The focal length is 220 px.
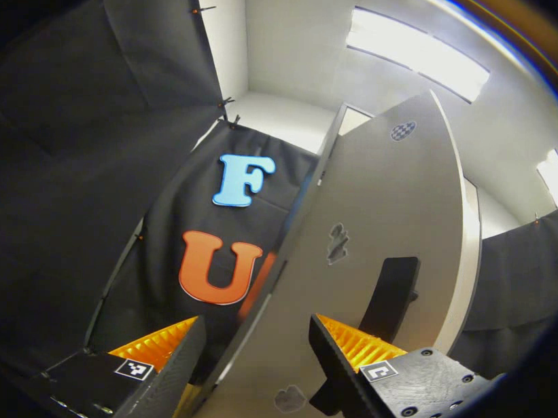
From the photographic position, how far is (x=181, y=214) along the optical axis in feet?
2.883

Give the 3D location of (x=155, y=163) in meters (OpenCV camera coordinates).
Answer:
(-0.526, -0.234, 0.809)

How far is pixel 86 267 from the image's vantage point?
0.542 metres

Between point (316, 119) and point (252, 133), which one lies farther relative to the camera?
point (316, 119)

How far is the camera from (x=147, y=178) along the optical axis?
78.5 cm

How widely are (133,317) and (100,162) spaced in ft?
2.243

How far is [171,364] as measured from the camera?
6.9cm

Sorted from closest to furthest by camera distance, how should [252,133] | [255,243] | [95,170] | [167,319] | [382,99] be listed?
[95,170] < [167,319] < [255,243] < [252,133] < [382,99]

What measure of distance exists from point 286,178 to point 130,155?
2.499ft

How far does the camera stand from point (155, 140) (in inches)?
30.18

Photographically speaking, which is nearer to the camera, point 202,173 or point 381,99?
point 202,173

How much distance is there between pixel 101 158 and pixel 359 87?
257.7 centimetres

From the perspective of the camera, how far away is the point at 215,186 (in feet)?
3.287

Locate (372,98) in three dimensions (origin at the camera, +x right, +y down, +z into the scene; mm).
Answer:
(1123, -1496, 2097)

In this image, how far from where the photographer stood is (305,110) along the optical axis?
2.582 metres

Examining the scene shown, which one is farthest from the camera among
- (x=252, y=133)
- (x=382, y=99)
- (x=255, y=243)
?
(x=382, y=99)

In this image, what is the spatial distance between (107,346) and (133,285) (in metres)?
0.386

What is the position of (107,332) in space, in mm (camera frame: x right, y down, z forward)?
(-725, 585, 557)

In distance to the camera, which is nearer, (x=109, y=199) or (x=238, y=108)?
(x=109, y=199)

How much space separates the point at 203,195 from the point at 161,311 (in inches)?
24.09

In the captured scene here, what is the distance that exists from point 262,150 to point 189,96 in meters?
0.534

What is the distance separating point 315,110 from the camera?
8.547ft

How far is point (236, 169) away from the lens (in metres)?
1.079
